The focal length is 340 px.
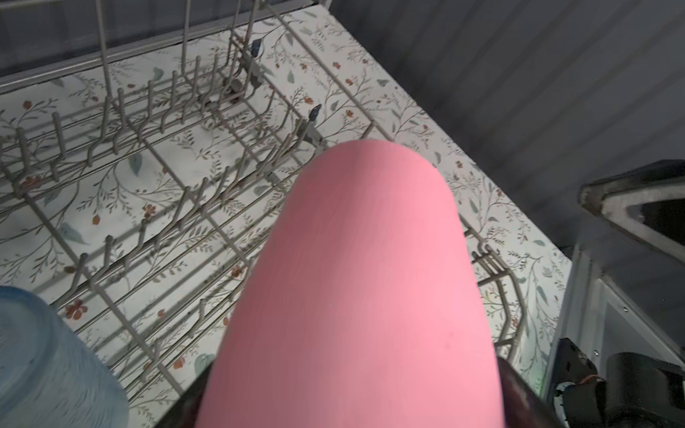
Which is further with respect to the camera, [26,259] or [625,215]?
[26,259]

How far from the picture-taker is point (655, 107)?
490 millimetres

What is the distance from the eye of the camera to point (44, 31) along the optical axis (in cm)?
40.0

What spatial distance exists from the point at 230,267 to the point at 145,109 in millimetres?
223

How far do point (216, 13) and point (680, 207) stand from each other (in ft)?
2.119

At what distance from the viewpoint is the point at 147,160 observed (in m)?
0.413

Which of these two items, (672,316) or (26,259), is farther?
(672,316)

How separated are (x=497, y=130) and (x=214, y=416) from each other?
2.298 ft

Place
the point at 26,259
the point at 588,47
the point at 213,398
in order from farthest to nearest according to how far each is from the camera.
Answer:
the point at 588,47 → the point at 26,259 → the point at 213,398

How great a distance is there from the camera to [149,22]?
1.609 ft

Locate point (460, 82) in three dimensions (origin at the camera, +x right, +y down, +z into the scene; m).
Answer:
(0.233, -0.242, 0.650)

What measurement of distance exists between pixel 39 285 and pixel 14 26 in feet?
0.885

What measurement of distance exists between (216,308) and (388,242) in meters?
0.334

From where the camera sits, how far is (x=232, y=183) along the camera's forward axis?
431 mm

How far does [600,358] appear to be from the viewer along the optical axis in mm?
576

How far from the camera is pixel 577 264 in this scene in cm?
65.9

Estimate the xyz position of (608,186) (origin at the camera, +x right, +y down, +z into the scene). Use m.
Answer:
(0.196, -0.020, 0.245)

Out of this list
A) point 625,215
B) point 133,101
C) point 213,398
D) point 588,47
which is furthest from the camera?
point 588,47

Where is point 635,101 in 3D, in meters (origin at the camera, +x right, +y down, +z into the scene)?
(0.451, -0.162, 0.500)

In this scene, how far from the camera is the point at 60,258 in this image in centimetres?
34.1

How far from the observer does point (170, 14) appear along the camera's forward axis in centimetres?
50.5

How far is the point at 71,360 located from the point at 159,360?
5.97 inches

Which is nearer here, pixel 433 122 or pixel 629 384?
pixel 629 384
